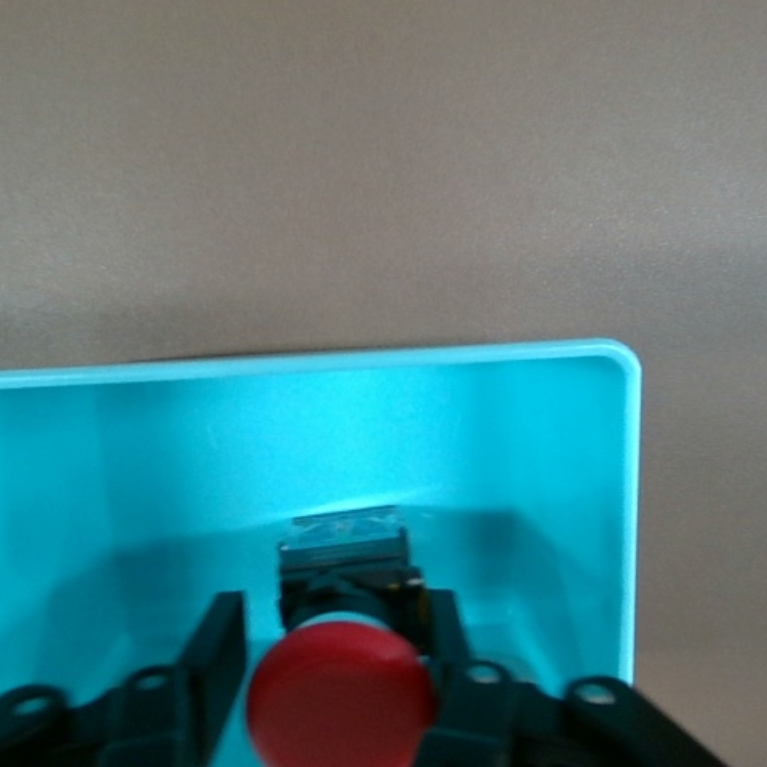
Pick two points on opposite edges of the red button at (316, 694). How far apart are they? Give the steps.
True span ~ 3.6 cm
Edges: (248, 694), (432, 694)
Span in the image = 432 - 248 = 184 px
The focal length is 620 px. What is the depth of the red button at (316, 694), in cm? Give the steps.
Depth = focal length * true span / span in the image = 620 * 3.6 / 184 = 12.1 cm
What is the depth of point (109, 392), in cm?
18.3
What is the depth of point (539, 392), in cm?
17.0
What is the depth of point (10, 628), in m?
0.142
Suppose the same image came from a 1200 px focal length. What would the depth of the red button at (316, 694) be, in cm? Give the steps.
Depth = focal length * true span / span in the image = 1200 * 3.6 / 184 = 23.5 cm
